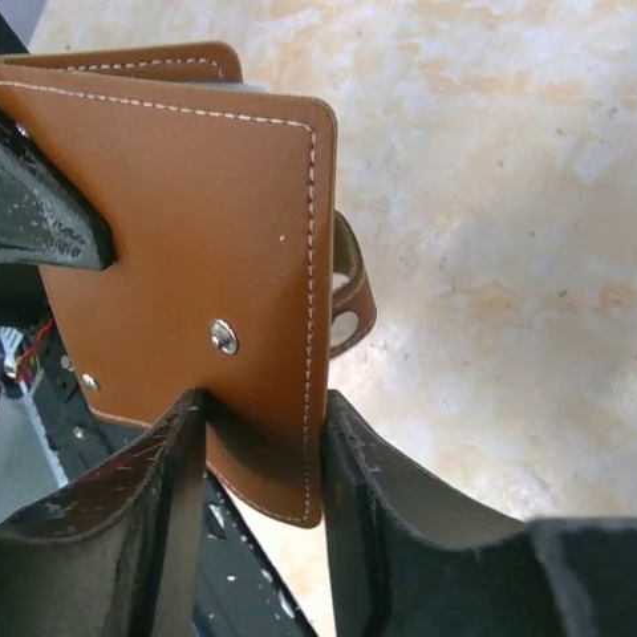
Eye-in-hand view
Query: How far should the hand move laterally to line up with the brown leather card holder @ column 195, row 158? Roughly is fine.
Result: 1 cm to the left
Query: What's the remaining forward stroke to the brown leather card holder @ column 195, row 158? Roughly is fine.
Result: 1 cm
